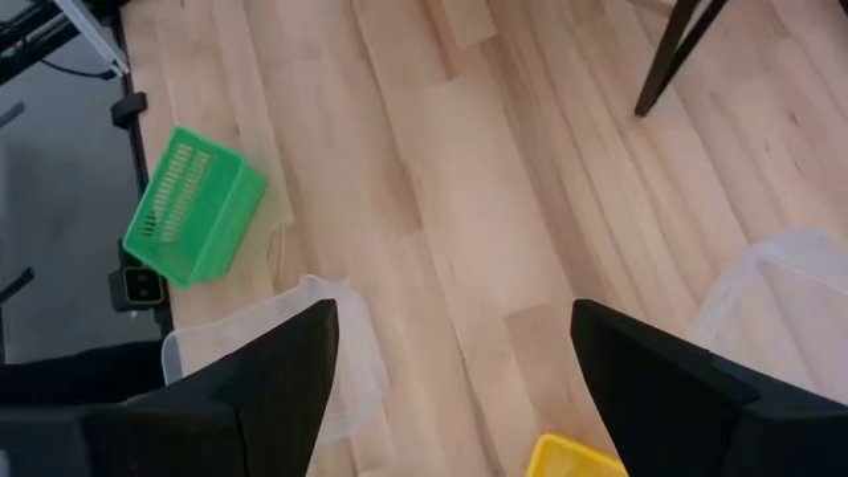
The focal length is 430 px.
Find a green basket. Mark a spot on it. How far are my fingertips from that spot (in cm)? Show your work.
Where the fingertips would meet: pixel (461, 315), depth ≈ 10.9 cm
Green basket: pixel (204, 191), depth ≈ 52.3 cm
Forward = object depth − fingertip depth = 52.3 − 10.9 = 41.4 cm
Right of the fingertips ≈ -27.4 cm
Down from the fingertips ≈ -8.0 cm
Straight-line distance = √(forward² + right² + down²) = √(41.4² + (-27.4)² + (-8.0)²) = 50.3 cm
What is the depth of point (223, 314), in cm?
49.5
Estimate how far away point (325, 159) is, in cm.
47.8
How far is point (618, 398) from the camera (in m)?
0.09
